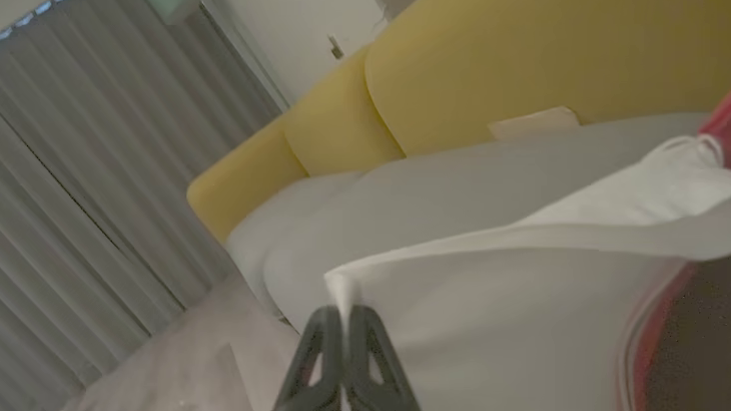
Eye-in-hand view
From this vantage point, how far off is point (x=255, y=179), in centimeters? 274.1 centimeters
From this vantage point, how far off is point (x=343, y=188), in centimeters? 155.9 centimeters
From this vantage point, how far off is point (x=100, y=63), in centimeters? 330.4 centimeters
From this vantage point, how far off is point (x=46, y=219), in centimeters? 317.0 centimeters
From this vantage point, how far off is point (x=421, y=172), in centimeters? 113.0 centimeters
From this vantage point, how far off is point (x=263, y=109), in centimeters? 371.3 centimeters
